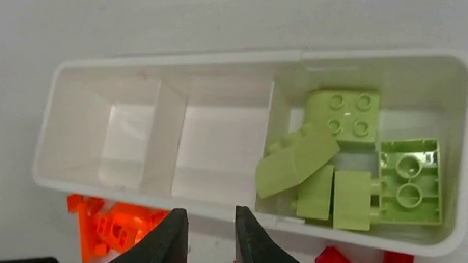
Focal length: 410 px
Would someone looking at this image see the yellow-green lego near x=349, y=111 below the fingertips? no
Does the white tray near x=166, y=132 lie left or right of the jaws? left
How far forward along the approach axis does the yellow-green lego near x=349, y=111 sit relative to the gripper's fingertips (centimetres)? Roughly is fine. 10 centimetres
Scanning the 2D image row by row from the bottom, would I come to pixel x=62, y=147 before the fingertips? no
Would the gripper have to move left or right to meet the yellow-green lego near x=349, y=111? right
